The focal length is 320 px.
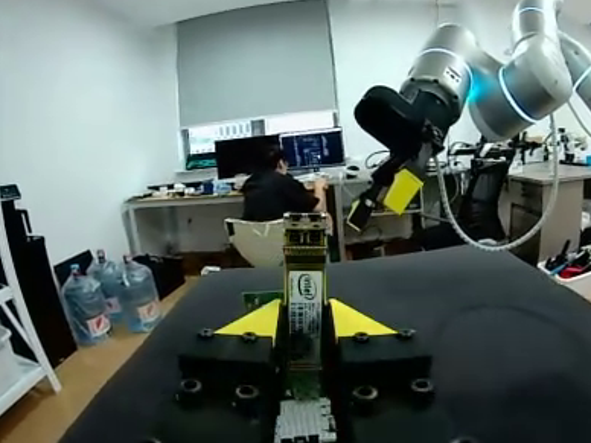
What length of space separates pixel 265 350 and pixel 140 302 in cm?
200.1

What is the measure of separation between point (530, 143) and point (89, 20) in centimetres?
352.9

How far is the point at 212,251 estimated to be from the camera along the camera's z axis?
338.8 centimetres

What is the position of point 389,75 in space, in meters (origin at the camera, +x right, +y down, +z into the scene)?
(0.914, -1.404, 2.787)

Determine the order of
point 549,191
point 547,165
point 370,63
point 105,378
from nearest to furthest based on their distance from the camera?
point 105,378 → point 549,191 → point 547,165 → point 370,63

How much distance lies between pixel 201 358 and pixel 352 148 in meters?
3.050

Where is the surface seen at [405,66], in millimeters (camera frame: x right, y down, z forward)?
(1088, -1501, 2742)

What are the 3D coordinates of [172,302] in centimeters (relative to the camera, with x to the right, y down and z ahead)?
(-91.6, 62.5, 224.4)

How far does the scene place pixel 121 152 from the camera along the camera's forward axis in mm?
2505

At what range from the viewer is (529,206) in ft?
5.320

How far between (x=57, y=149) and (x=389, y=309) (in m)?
2.328

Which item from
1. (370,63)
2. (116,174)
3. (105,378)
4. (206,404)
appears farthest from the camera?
(370,63)

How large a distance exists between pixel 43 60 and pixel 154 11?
137.3cm

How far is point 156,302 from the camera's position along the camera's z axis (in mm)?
1880

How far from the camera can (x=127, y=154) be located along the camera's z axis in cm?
259.8

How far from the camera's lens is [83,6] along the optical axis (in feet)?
5.689

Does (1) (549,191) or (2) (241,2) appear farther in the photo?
(2) (241,2)

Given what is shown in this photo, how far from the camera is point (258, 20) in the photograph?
279.1 cm

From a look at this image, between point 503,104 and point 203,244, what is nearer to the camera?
point 503,104

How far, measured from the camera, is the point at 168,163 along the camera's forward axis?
3264 mm

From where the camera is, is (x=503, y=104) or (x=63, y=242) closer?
(x=503, y=104)

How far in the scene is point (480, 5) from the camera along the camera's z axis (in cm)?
232.8

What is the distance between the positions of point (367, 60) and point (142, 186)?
2.517 m
